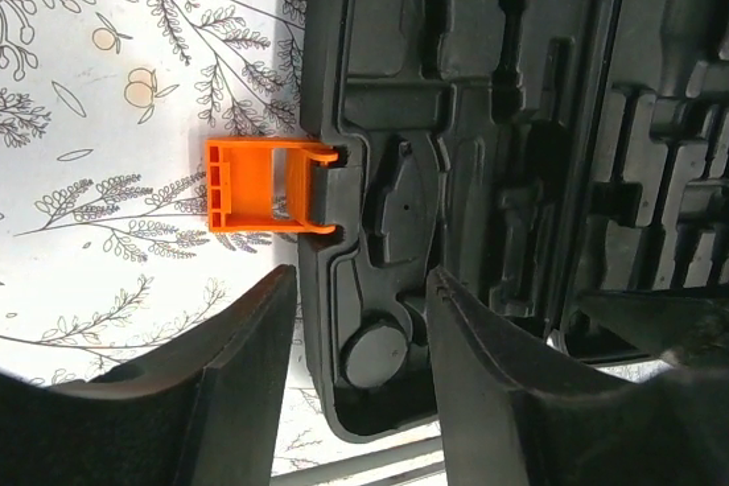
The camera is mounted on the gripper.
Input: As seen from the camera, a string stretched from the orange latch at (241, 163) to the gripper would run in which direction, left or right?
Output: right
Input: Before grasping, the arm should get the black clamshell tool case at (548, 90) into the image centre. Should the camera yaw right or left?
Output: right
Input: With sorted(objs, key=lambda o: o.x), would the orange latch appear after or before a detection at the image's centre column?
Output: before
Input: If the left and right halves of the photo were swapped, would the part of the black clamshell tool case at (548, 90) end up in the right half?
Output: no
